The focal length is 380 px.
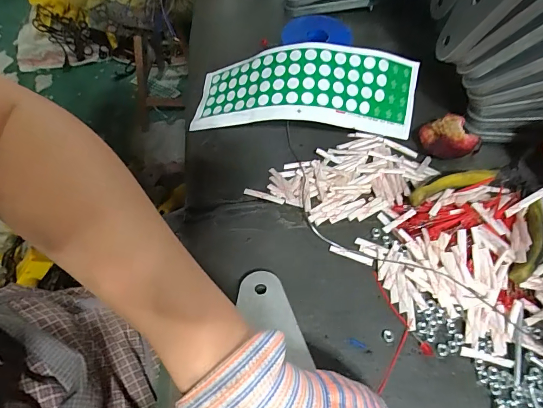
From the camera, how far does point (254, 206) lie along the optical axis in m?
0.315

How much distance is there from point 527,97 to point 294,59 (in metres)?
0.193

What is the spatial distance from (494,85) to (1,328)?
434 mm

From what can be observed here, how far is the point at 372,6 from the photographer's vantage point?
469 millimetres

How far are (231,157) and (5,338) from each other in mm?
230

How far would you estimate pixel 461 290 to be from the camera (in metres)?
0.264

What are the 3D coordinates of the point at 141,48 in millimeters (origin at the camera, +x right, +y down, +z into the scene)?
(-389, -467, 1151)

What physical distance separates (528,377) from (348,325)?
11.4 cm

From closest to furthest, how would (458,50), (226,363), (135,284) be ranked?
(226,363), (135,284), (458,50)

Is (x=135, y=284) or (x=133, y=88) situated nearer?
(x=135, y=284)

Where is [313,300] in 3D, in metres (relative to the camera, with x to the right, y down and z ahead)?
(0.030, 0.068, 0.273)

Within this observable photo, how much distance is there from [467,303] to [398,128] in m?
0.166

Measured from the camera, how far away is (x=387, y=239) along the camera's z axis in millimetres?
296

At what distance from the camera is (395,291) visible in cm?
27.2

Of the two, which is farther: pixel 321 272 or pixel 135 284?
pixel 321 272

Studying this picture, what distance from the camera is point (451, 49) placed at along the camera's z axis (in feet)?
0.992

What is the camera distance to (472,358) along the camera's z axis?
248 mm

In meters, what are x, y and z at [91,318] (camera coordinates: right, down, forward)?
(-0.183, 0.116, 0.392)

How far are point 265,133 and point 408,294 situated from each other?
193 mm

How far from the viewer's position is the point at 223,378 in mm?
151

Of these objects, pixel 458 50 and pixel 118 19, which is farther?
pixel 118 19

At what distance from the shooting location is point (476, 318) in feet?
0.841

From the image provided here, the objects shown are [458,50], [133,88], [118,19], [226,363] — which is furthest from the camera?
[133,88]
